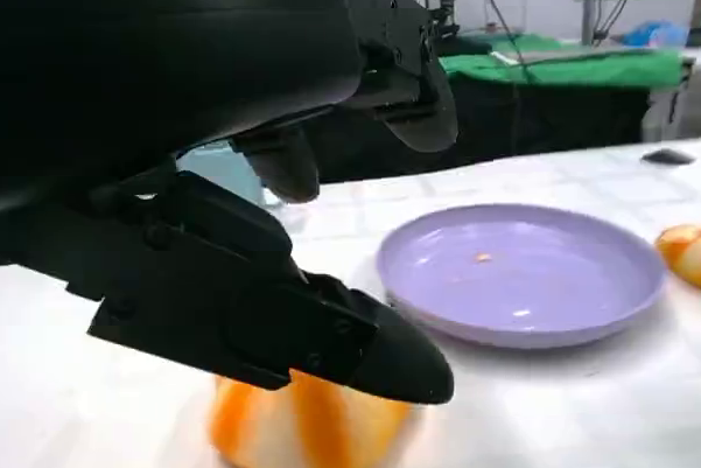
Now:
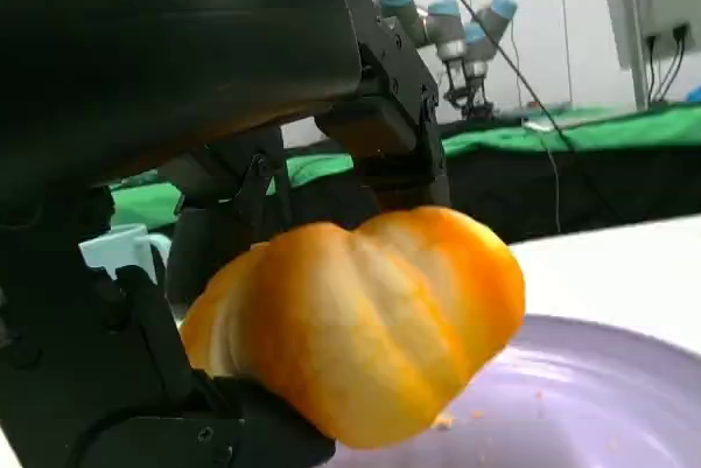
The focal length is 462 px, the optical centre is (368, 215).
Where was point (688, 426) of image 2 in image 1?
[601, 259]
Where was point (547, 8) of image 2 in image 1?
out of view
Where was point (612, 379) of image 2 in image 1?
[566, 241]
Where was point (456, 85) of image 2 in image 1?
[432, 7]
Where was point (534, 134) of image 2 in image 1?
[503, 67]
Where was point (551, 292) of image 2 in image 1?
[522, 196]
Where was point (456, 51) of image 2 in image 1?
out of view
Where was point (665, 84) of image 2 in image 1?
[610, 20]
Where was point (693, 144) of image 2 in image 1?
[623, 86]
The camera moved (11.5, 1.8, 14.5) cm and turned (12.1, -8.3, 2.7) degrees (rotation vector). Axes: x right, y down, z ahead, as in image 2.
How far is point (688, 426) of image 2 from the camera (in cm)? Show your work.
In image 1: (601, 259)
Lens distortion: small
Corrected for the turn = (601, 259) rotated by (-12.1, 8.3, -2.7) degrees = (710, 356)
Shift in y = 356 - 426 = -70 px
Pixels from centre = 356 - 215 = 141 px
Depth = (focal length · move down - pixels from centre · move ahead) / shift = (462 · 1.8 - 141 · 14.5) / (-70) = (831.6 - 2044.5) / (-70) = -1212.9 / (-70) = 17.3 cm
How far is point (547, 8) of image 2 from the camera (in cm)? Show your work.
In image 1: out of view, so can't triangulate
Depth by eye ≈ 189.3 cm
